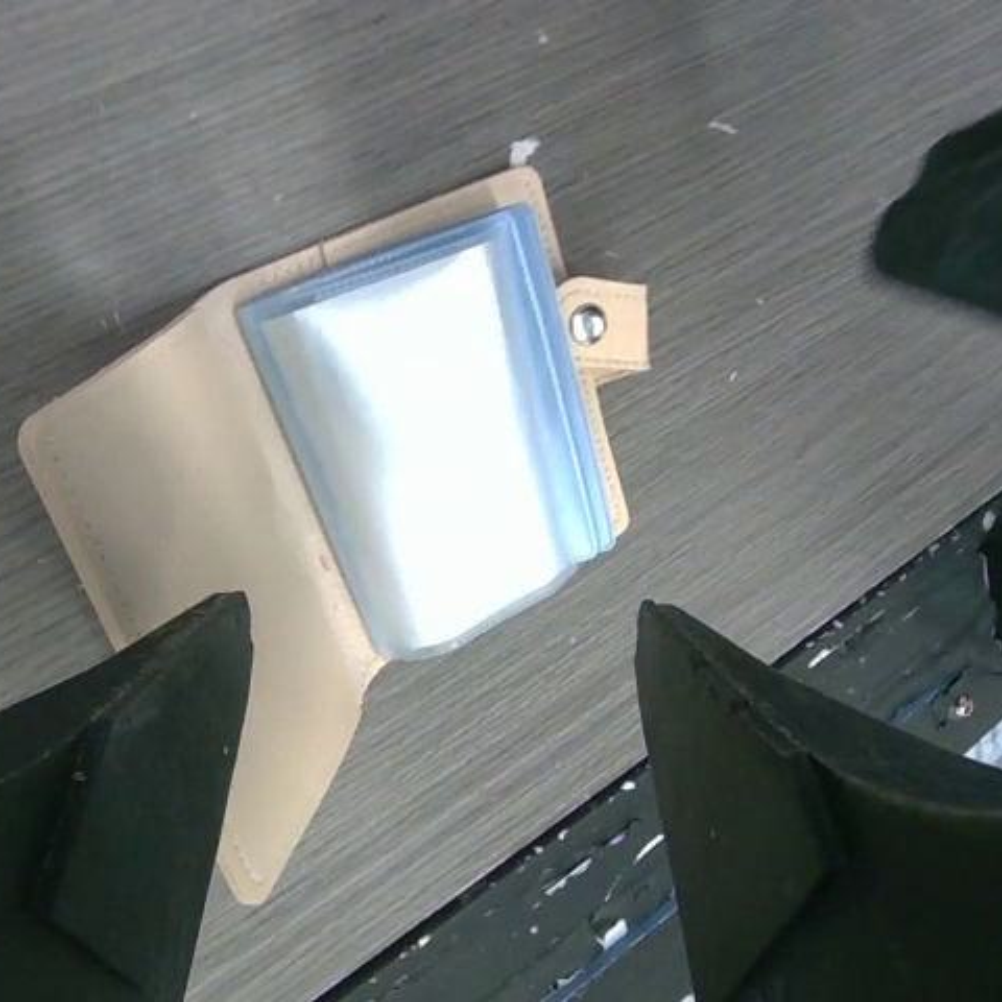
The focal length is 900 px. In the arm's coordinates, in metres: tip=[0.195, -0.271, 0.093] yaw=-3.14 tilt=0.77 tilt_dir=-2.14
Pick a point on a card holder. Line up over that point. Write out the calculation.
Card holder: pixel (163, 464)
Where the gripper would land: (294, 515)
Gap right in the picture ~ -0.030 m
Gap up in the picture ~ 0.016 m
Picture right, in the arm's axes = (cos(yaw), sin(yaw)) = (cos(-3.14), sin(-3.14)) = (-1.000, -0.002)
Picture up, in the arm's axes = (-sin(yaw), cos(yaw)) = (0.002, -1.000)
Move = gap right * picture right + gap up * picture up = -0.030 * (-1.000, -0.002) + 0.016 * (0.002, -1.000) = (0.030, -0.016) m
New position = tip + move = (0.195, -0.271) + (0.030, -0.016) = (0.225, -0.287) m
Length of the move = sqrt(0.030**2 + (-0.016)**2) = 0.034 m
Lined up to begin with (within 0.02 m)? 0.034 >= 0.02, so no
